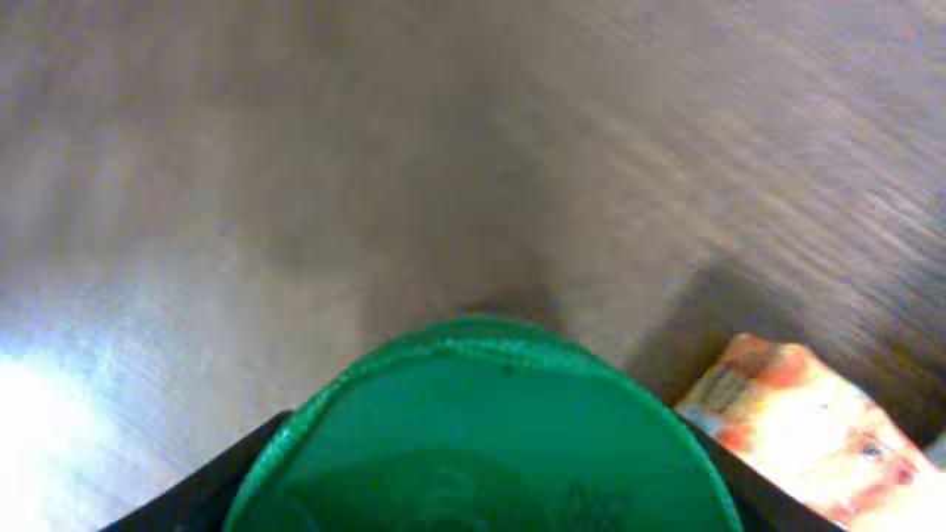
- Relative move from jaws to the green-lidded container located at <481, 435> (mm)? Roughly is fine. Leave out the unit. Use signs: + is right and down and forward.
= (2, -26, -25)
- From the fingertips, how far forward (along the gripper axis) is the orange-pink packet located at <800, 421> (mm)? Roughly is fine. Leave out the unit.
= 16
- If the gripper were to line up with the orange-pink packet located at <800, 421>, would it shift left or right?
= right
